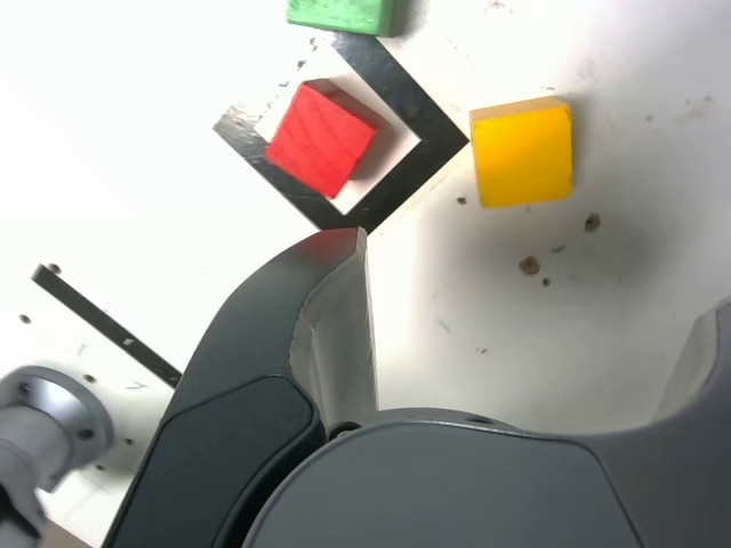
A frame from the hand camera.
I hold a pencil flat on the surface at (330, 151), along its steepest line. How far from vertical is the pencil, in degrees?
89
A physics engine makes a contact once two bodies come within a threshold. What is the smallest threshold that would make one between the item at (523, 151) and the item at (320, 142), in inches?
1.7
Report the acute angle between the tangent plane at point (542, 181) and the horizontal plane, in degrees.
2
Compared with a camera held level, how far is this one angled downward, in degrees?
62
